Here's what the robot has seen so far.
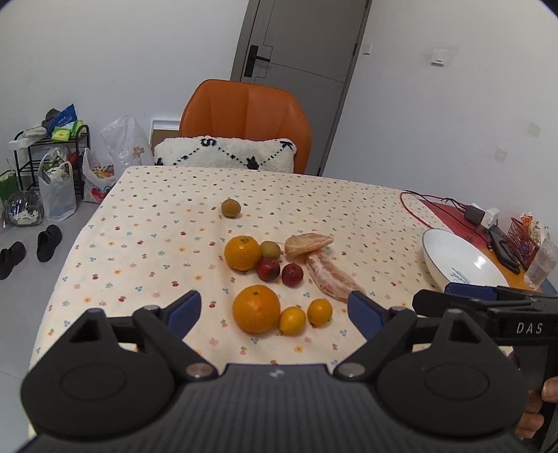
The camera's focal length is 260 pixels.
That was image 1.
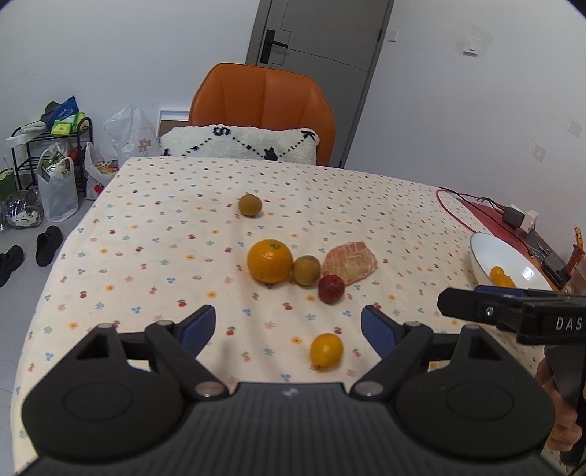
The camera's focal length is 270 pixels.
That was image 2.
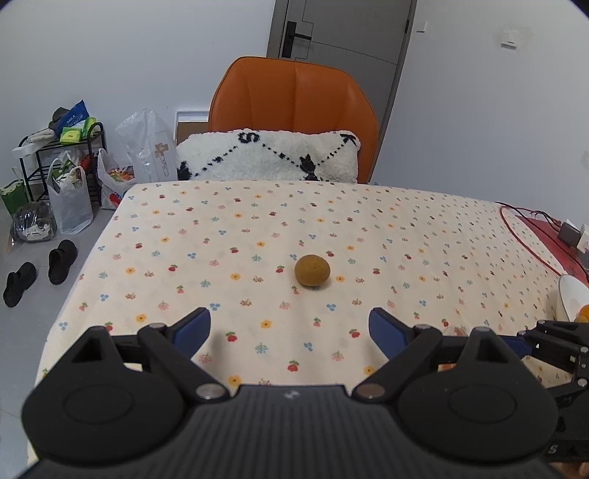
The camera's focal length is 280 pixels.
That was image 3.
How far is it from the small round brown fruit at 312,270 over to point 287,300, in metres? 0.030 m
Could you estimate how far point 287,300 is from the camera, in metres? 0.203 m
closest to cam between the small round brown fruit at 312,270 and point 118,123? the small round brown fruit at 312,270
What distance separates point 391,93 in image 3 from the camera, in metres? 1.566 m
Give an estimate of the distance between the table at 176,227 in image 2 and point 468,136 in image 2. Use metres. 1.265 m
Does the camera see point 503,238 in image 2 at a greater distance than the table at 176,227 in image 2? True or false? true
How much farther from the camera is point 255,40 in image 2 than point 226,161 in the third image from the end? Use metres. 0.559 m
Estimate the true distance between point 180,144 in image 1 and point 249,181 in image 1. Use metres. 0.360 m
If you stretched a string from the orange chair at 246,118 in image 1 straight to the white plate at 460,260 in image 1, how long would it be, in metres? 0.818 m
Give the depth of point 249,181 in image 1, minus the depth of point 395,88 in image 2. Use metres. -0.936 m
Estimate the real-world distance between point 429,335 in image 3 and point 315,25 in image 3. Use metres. 1.732 m
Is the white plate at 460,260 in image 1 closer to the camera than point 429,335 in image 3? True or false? false
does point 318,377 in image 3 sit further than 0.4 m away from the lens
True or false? false
